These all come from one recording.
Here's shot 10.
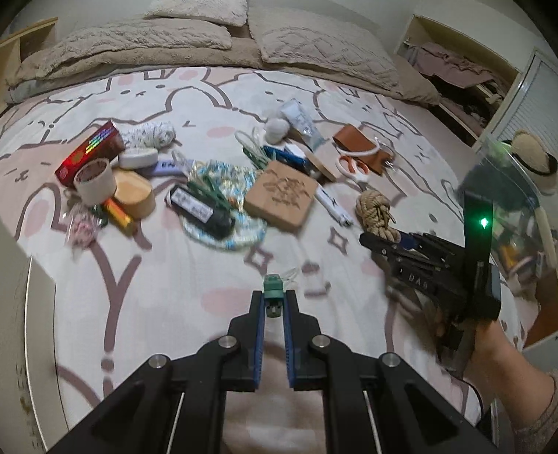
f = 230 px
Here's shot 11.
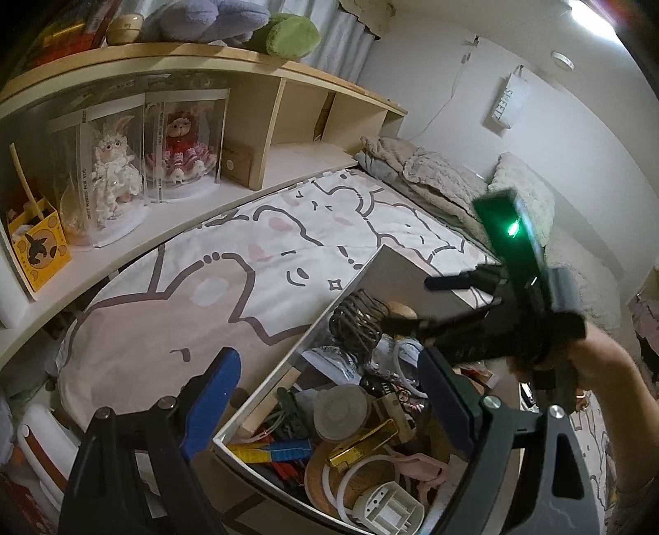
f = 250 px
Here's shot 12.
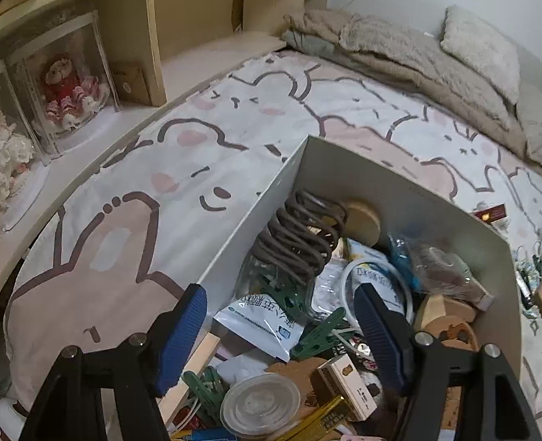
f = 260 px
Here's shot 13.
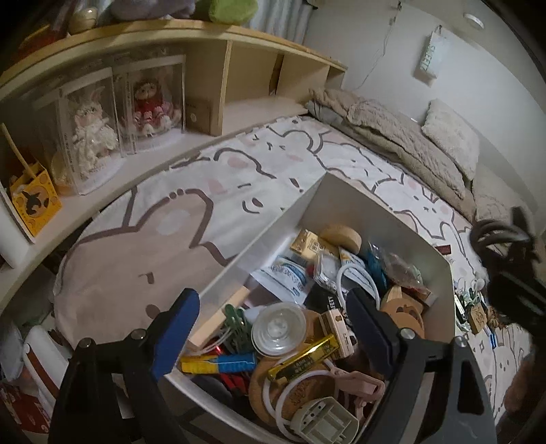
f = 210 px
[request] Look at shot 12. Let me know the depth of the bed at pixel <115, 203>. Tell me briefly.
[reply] Depth: 28 cm.
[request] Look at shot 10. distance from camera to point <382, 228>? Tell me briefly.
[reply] Somewhere near 25 cm.
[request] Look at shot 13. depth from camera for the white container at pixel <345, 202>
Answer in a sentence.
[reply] I'd estimate 30 cm.
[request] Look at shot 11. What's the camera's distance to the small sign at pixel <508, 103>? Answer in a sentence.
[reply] That's 71 cm.
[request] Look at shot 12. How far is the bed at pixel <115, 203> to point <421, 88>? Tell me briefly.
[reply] Roughly 84 cm.
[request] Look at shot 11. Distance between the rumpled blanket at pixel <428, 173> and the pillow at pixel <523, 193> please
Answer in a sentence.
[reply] My estimate is 48 cm.
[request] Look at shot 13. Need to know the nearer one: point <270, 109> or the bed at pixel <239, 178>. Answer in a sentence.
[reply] The bed at pixel <239, 178> sits closer.
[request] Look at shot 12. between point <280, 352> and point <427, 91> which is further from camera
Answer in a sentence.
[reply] The more distant is point <427, 91>.
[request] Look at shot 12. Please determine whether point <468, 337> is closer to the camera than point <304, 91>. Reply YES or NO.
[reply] YES
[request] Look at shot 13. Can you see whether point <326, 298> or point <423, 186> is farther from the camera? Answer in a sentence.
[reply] It's point <423, 186>.
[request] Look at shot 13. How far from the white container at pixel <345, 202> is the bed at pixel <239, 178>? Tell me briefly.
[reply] Around 21 cm.
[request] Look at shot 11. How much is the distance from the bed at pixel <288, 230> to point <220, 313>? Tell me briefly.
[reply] Somewhere around 22 cm.
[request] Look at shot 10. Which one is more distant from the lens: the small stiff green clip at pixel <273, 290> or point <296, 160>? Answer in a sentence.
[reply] Point <296, 160> is deeper.
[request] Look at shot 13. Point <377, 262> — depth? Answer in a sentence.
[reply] Its depth is about 26 cm.
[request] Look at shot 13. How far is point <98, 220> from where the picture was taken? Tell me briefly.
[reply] Around 25 cm.
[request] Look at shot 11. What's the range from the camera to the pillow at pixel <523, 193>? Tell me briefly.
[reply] 80 cm, roughly.
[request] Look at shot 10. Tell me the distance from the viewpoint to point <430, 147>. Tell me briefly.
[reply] Roughly 56 cm from the viewpoint.
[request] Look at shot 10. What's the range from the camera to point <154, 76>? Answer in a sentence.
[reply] It's about 42 cm away.
